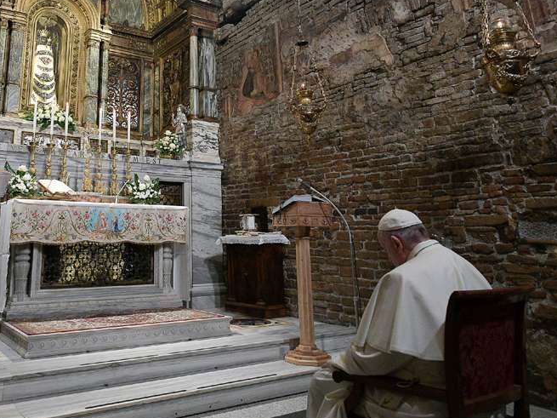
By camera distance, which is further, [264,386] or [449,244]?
[449,244]

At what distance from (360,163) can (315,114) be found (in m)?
1.09

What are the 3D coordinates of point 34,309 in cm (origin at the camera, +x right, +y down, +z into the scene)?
(-314, 129, 532)

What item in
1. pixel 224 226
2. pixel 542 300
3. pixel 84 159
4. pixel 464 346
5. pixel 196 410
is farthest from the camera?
pixel 224 226

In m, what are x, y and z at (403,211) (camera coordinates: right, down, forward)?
(0.73, 0.02, 2.62)

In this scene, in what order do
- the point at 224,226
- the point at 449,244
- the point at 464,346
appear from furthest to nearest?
the point at 224,226 → the point at 449,244 → the point at 464,346

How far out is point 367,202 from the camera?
629 centimetres

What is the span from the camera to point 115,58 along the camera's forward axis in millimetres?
10044

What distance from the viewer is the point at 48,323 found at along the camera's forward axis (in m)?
5.07

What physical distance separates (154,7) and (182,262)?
7.12 m

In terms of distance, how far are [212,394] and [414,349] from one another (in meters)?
2.35

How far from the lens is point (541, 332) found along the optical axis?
440 centimetres

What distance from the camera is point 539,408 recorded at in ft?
14.1

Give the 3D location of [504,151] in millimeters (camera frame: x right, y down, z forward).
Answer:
(2404, -619, 4839)

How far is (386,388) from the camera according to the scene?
86.2 inches

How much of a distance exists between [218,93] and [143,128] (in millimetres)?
2125

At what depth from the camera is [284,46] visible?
7.85 m

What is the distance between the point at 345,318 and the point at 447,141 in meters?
2.86

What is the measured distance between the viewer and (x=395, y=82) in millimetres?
6089

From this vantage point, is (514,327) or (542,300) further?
(542,300)

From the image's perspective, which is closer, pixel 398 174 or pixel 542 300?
pixel 542 300

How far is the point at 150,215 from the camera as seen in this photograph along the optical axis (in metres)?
6.24

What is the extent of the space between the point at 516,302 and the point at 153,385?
10.1 ft
